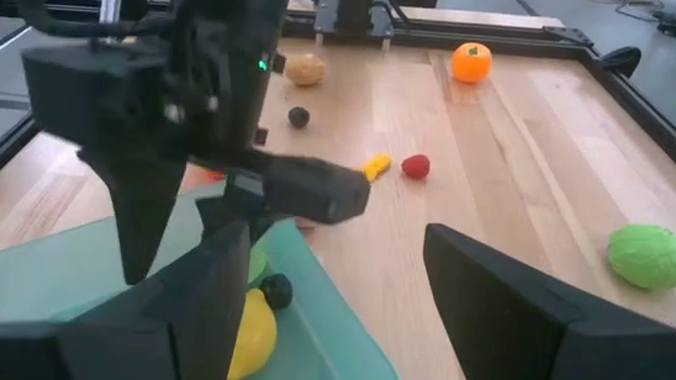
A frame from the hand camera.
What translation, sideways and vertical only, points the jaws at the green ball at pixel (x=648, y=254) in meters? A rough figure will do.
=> Go 0.25 m to the right and 0.11 m down.
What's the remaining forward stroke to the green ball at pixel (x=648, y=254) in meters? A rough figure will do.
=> I'd say 0.17 m.
